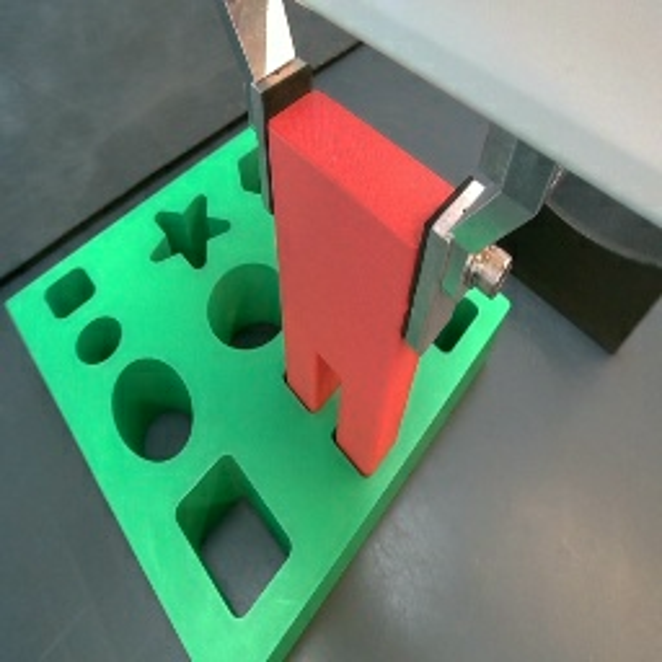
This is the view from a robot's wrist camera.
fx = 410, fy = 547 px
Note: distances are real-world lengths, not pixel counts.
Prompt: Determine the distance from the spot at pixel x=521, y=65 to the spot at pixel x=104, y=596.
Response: Roughly 26.6 cm

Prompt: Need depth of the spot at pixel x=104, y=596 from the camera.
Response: Roughly 22.6 cm

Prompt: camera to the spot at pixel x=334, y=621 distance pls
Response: Roughly 22.0 cm

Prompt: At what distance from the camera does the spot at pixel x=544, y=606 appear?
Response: Roughly 22.4 cm

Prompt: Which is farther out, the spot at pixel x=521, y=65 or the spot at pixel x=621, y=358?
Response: The spot at pixel x=621, y=358

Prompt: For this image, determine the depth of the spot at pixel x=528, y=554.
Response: Roughly 23.6 cm

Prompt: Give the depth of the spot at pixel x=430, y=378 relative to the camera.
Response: Roughly 23.2 cm

